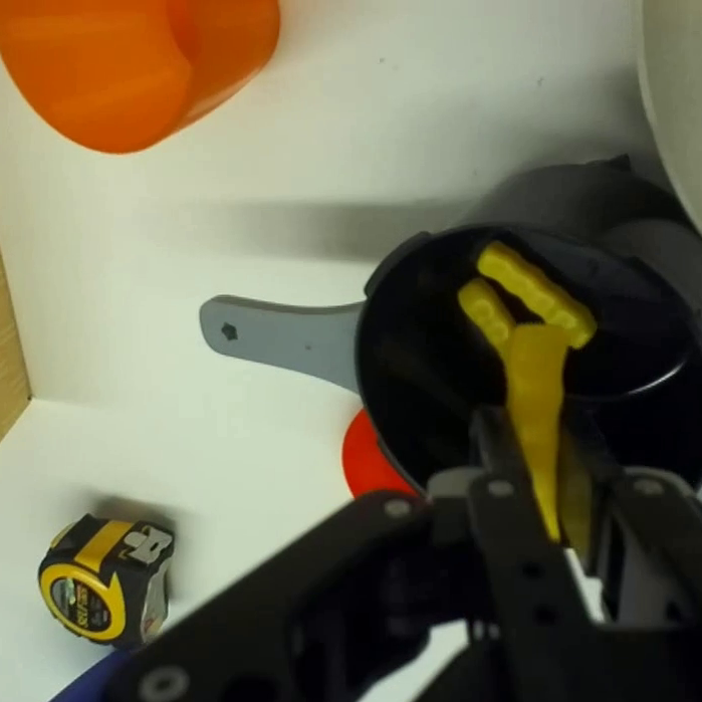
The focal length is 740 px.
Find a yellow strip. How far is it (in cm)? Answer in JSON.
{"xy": [534, 376], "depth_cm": 17.7}
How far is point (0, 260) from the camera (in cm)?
38.9
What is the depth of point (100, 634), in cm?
43.4
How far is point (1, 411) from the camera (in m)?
0.403
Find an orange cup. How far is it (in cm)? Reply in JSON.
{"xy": [138, 69], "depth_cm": 28.2}
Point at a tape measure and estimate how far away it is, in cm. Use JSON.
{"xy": [105, 581], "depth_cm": 41.0}
